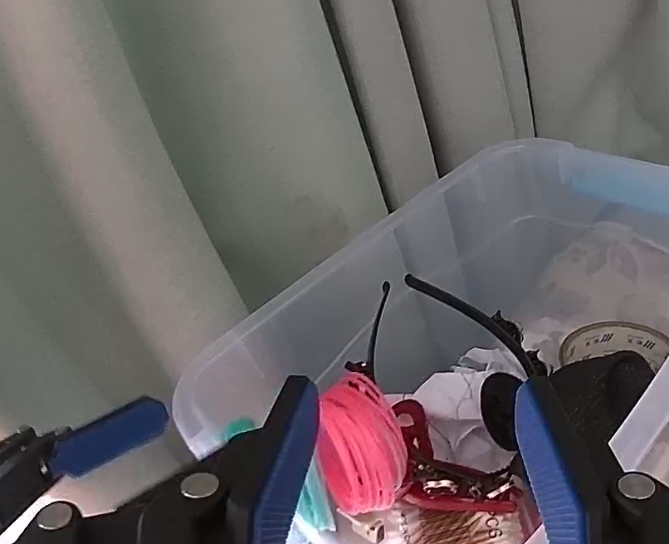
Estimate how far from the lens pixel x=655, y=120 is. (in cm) 36
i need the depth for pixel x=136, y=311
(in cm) 28
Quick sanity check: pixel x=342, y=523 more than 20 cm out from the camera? Yep
